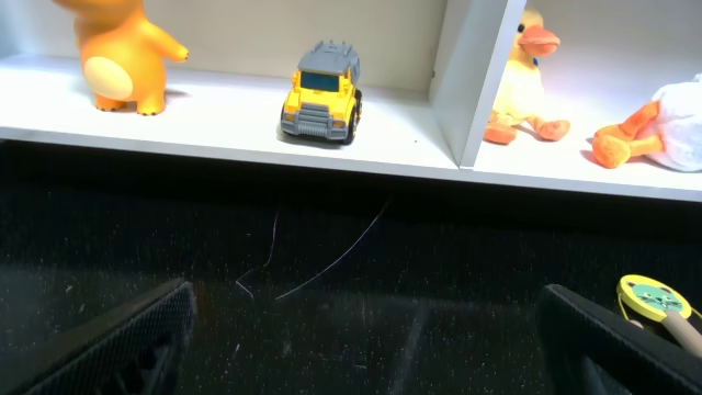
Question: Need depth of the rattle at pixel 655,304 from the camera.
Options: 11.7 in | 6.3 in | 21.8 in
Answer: 11.7 in

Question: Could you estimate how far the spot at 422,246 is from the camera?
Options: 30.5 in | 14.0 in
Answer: 14.0 in

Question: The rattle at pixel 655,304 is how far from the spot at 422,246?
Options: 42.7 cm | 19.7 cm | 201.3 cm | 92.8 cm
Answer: 19.7 cm

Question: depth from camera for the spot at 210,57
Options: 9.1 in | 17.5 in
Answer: 17.5 in

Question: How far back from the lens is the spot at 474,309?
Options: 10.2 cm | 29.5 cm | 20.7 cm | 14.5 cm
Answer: 29.5 cm

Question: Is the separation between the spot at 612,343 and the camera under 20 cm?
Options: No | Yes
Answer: Yes

